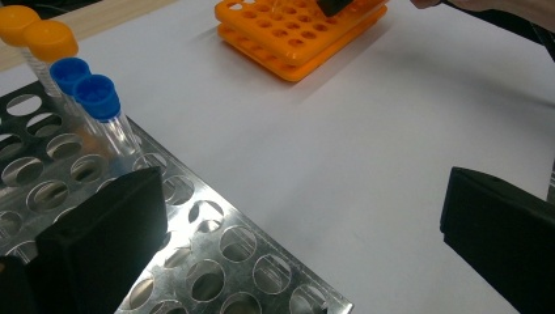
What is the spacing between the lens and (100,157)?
0.17 metres

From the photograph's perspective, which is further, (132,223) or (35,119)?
(35,119)

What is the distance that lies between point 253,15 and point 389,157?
0.22 m

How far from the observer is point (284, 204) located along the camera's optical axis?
243 millimetres

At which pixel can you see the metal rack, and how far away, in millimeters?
(216, 261), 141 millimeters

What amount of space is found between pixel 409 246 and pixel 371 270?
0.138ft

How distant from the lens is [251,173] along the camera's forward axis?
25.7cm

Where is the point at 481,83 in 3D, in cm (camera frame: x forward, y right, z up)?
(37.7, 27.5, 9.9)

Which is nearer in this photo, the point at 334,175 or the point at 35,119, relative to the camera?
the point at 35,119

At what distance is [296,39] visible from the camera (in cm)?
30.0

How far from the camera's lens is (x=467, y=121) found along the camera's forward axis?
0.33 metres

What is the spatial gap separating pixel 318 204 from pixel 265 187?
0.05 meters

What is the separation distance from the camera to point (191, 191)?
16.1 cm

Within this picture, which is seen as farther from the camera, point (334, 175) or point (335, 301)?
point (334, 175)

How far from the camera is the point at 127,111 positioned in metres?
0.28

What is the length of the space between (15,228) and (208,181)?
129 mm

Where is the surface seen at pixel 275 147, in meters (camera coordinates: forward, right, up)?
(0.276, -0.001, 0.009)

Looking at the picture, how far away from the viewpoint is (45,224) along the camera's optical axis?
142 millimetres
